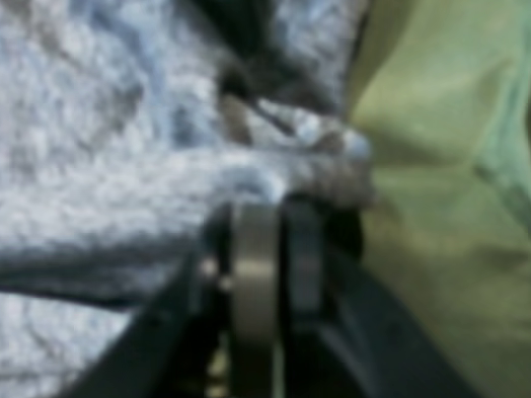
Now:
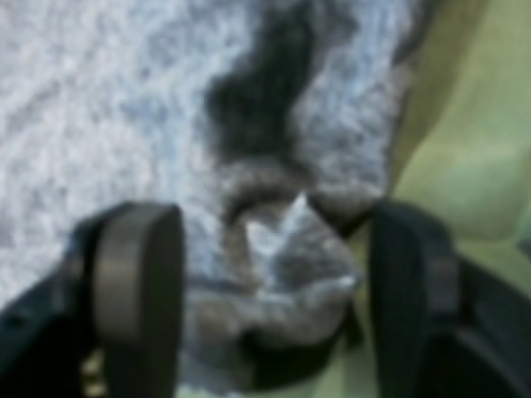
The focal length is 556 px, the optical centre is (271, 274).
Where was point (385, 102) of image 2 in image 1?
[340, 25]
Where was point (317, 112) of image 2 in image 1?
[276, 39]
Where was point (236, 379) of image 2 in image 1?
hidden
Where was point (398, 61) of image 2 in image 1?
out of view
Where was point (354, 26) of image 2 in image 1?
out of view
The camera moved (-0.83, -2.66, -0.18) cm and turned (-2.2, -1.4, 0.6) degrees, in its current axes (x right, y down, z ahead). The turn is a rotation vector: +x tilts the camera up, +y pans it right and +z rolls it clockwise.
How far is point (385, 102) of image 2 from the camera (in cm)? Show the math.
Match in image 1: (340, 25)
Lens distortion: small
Corrected for the turn = (340, 25) rotated by (2.2, 1.4, -0.6) degrees = (352, -3)
Shift in y = -3 - 102 = -105 px
Pixels from centre = -3 - 274 = -277 px
Depth = (focal length * move down - pixels from centre * move ahead) / shift = (556 * (-2.66) - (-277) * (-0.18)) / (-105) = (-1478.96 - 49.86) / (-105) = -1528.82 / (-105) = 14.6 cm
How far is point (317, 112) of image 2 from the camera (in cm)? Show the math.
Match in image 1: (276, 39)
Lens distortion: small
Corrected for the turn = (276, 39) rotated by (2.2, 1.4, -0.6) degrees = (287, 13)
Shift in y = 13 - 112 = -99 px
Pixels from centre = 13 - 274 = -261 px
Depth = (focal length * move down - pixels from centre * move ahead) / shift = (556 * (-2.66) - (-261) * (-0.18)) / (-99) = (-1478.96 - 46.98) / (-99) = -1525.94 / (-99) = 15.4 cm
